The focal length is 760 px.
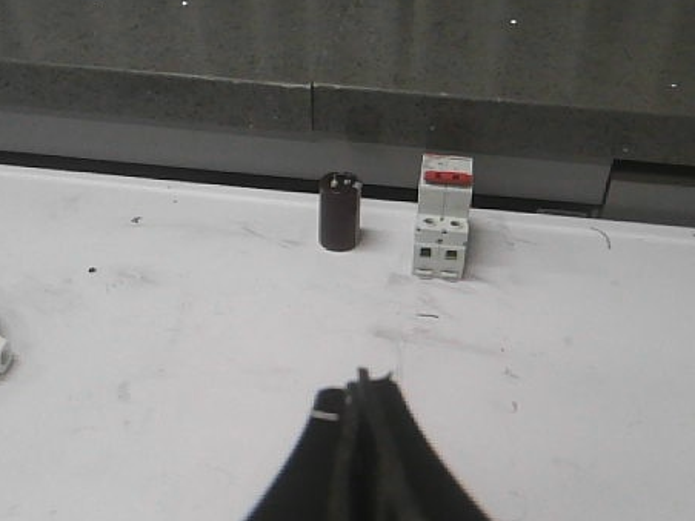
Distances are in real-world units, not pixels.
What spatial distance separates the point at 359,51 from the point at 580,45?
18.6 centimetres

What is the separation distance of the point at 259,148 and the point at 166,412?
0.248 m

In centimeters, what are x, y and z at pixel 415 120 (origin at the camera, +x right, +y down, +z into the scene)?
(5.1, -10.3, 55.6)

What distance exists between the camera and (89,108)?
0.587m

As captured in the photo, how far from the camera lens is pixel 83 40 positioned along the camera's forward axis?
60.8cm

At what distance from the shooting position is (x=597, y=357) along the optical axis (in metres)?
0.470

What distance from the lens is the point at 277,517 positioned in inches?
3.10

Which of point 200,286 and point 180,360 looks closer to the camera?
point 180,360

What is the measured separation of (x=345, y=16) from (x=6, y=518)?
48.1 cm

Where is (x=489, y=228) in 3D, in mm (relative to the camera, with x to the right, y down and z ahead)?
(109, -25, 579)

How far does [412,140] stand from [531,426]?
0.778 feet

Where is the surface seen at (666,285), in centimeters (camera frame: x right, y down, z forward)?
(22.1, 1.7, 52.9)

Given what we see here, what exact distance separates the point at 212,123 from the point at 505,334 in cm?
27.3

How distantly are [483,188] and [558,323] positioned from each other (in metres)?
0.148

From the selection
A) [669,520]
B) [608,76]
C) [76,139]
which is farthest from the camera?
[76,139]

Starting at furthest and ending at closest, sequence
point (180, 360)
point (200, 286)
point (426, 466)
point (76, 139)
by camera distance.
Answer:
point (76, 139), point (200, 286), point (180, 360), point (426, 466)

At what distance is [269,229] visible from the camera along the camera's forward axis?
57.1cm

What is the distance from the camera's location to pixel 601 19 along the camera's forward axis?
677mm

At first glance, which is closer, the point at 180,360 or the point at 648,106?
the point at 180,360

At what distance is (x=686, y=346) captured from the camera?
18.88 inches

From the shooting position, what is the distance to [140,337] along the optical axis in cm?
47.5

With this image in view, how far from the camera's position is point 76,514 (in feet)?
1.228
